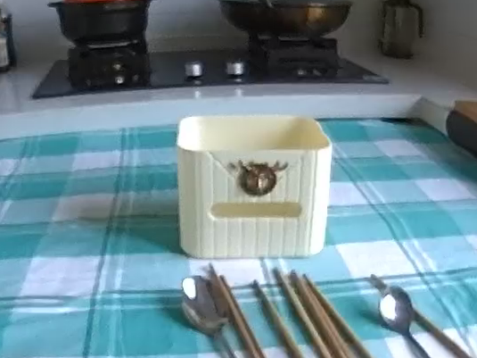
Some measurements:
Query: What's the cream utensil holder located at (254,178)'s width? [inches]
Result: It measures about 6.2 in.
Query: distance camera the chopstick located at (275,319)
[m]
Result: I'd say 0.495 m.
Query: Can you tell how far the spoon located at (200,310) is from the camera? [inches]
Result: Approximately 19.5 in.
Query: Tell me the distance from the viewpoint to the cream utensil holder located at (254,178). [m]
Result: It's 0.549 m away.
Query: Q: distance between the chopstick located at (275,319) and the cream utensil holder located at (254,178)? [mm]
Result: That's roughly 146 mm.
